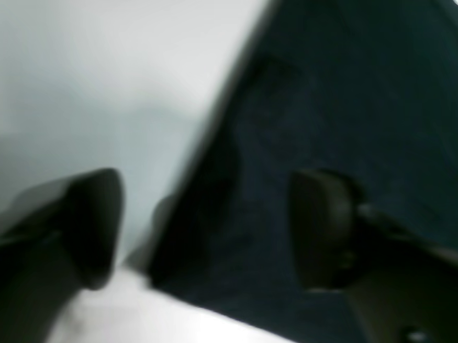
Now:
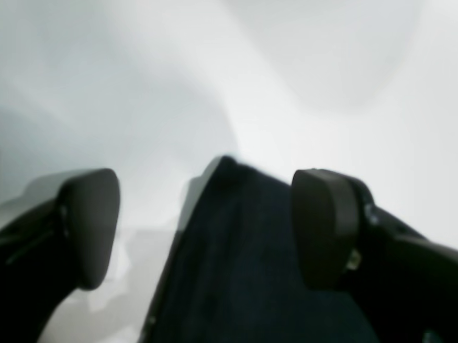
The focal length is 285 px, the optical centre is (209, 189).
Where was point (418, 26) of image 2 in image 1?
out of view
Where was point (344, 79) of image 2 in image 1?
out of view
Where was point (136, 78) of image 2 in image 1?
out of view
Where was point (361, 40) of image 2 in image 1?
out of view
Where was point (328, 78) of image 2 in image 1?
out of view
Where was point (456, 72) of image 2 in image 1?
out of view
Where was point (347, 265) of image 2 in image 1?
on the gripper
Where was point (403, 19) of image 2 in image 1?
out of view
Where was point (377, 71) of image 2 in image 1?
out of view
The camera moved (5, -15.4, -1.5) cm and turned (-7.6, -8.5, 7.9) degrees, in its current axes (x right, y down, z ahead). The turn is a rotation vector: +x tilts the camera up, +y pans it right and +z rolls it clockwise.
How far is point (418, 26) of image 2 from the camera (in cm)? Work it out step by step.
Match in image 1: out of view, so can't triangulate
Depth ≈ 18.0 cm
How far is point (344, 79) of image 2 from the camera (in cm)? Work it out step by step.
Match in image 1: out of view, so can't triangulate
Depth ≈ 16.7 cm
